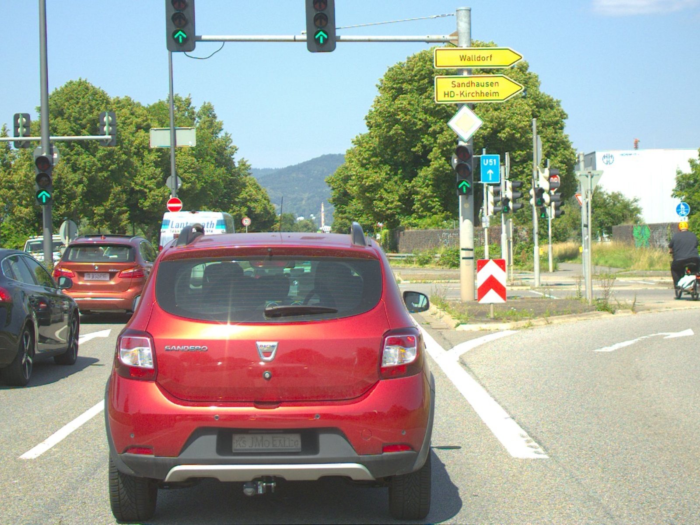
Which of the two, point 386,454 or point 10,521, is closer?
point 386,454

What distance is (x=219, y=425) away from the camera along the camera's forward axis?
723 cm

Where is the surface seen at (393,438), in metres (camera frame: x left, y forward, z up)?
(-0.21, 7.32, -0.85)

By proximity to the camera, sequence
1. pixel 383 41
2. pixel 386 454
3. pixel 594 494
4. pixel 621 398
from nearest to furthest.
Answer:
pixel 386 454, pixel 594 494, pixel 621 398, pixel 383 41

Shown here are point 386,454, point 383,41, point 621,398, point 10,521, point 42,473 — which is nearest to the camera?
point 386,454

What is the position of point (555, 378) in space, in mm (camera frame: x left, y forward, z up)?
(-2258, 16480, -1268)

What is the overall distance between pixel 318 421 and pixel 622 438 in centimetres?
484

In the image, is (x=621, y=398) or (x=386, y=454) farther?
(x=621, y=398)

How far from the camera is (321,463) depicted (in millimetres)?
7510

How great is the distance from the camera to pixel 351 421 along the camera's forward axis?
732cm

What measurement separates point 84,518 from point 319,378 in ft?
6.17

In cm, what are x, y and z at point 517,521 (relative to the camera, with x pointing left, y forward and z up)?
(-90, 805, -138)

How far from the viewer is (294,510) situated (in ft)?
26.6

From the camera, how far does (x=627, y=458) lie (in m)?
10.5

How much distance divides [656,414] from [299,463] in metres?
6.32

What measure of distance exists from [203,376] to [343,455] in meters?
0.78

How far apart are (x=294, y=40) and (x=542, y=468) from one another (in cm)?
2482

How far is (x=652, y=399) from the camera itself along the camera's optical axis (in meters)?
14.3

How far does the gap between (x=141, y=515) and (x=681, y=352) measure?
13.6 m

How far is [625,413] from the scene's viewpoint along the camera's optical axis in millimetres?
13072

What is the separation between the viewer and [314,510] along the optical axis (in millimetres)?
8000

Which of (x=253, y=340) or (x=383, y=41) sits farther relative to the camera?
(x=383, y=41)

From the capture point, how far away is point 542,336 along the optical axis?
76.7 ft
